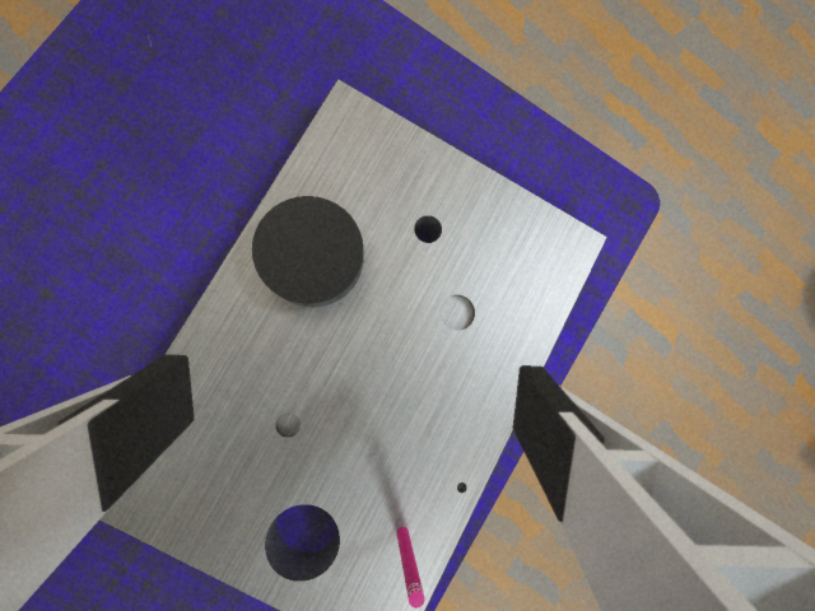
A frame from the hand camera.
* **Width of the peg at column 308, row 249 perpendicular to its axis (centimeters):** 4.5
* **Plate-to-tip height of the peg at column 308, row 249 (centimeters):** 1.7
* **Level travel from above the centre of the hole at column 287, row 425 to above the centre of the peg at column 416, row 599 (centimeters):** 6.9
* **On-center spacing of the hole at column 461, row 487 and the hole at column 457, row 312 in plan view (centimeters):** 7.9
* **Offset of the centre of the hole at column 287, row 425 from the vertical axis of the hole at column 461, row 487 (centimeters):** 8.2
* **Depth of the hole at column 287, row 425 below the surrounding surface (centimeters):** 0.4
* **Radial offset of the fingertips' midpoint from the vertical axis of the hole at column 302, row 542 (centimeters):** 7.5
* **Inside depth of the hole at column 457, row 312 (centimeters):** 0.4
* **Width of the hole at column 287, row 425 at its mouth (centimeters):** 1.0
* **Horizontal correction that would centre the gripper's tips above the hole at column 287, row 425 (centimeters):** 3.7
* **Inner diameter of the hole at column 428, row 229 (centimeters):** 1.3
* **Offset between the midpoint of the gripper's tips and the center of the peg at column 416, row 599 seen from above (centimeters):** 7.2
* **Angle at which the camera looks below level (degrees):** 82
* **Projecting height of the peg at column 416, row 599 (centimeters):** 4.6
